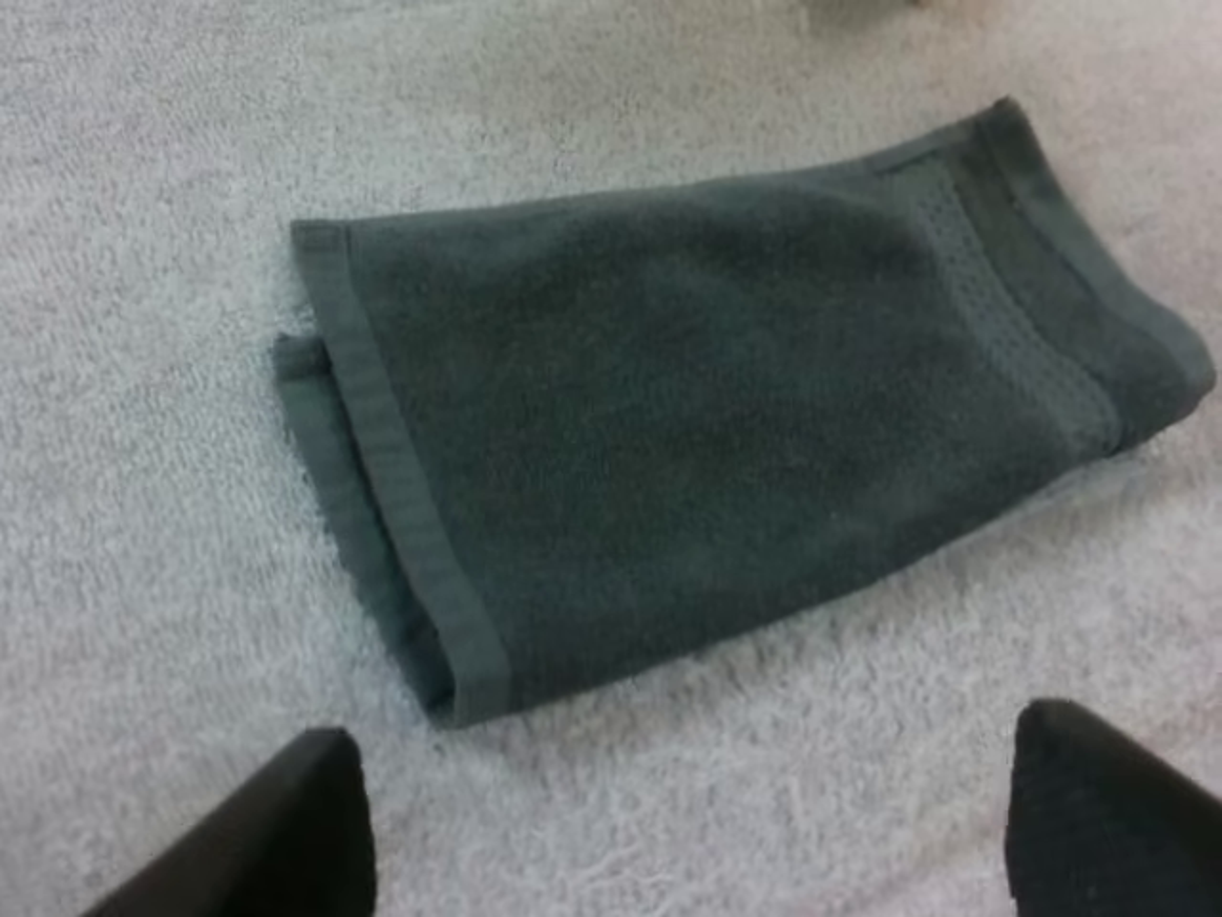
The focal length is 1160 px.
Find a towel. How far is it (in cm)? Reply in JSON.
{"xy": [613, 430], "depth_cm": 33.3}
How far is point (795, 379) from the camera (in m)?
0.365
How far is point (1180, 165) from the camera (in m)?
0.477
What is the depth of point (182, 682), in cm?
26.7
